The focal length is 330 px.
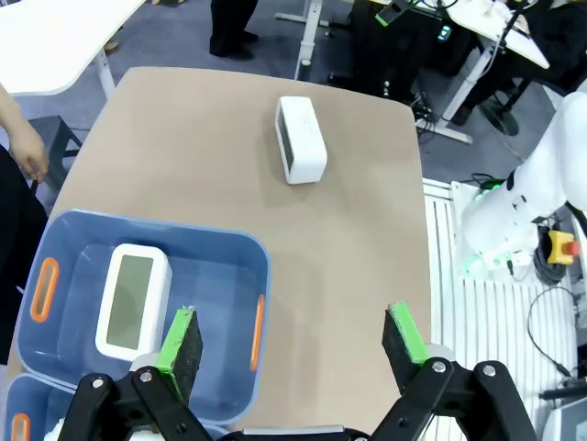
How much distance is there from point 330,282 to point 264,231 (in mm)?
109

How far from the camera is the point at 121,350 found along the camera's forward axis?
314mm

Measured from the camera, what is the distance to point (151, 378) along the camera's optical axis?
3.44 inches

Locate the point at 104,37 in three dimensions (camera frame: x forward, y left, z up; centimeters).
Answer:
(66.5, 48.9, 48.7)

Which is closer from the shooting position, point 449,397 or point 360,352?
point 449,397

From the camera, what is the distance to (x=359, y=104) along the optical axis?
0.536m

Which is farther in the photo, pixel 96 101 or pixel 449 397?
pixel 96 101

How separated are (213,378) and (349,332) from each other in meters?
0.174

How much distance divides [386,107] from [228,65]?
1.378 meters

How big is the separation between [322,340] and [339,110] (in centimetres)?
36.1

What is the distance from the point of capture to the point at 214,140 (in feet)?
1.623

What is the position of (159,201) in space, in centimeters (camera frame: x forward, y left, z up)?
(45.0, 19.2, 3.4)

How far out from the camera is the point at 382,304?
0.404 metres

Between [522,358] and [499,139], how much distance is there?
5.164 ft

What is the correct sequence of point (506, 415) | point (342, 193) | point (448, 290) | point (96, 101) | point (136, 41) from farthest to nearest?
point (136, 41)
point (96, 101)
point (448, 290)
point (342, 193)
point (506, 415)

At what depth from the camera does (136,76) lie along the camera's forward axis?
0.557m

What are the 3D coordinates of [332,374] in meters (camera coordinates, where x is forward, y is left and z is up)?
(0.368, -0.047, -0.177)

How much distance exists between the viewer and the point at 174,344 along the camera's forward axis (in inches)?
4.35

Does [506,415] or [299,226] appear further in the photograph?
[299,226]

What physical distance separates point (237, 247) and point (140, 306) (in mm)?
129

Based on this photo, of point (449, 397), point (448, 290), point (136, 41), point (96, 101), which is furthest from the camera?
point (136, 41)

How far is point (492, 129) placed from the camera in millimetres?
1667

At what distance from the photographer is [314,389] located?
0.361 m
